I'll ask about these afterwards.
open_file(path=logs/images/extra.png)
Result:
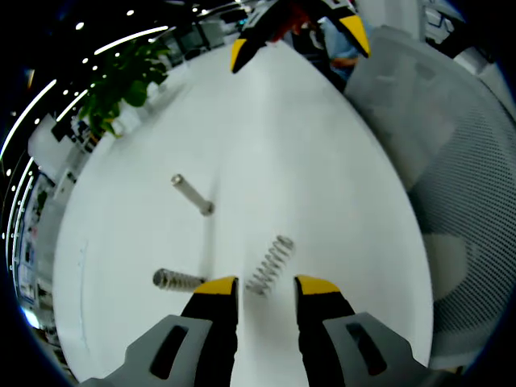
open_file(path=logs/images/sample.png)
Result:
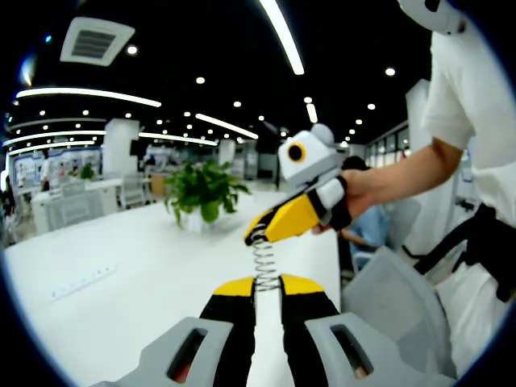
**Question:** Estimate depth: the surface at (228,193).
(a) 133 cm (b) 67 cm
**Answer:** b

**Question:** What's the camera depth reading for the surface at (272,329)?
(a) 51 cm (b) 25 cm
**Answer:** b

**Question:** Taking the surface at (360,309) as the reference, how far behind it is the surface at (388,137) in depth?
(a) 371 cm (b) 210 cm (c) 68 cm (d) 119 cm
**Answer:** a

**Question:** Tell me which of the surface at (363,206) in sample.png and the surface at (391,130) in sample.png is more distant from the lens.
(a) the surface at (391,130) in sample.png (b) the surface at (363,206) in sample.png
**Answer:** a

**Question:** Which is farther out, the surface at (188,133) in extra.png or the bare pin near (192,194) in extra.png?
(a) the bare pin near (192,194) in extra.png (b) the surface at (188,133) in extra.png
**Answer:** b

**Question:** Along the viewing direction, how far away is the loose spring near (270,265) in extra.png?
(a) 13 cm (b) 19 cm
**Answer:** a

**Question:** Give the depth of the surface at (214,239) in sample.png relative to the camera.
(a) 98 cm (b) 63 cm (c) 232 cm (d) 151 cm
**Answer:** b

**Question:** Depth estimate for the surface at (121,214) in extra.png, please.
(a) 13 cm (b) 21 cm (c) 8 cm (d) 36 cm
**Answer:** b

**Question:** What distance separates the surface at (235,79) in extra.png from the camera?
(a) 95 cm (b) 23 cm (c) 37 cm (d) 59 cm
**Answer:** c

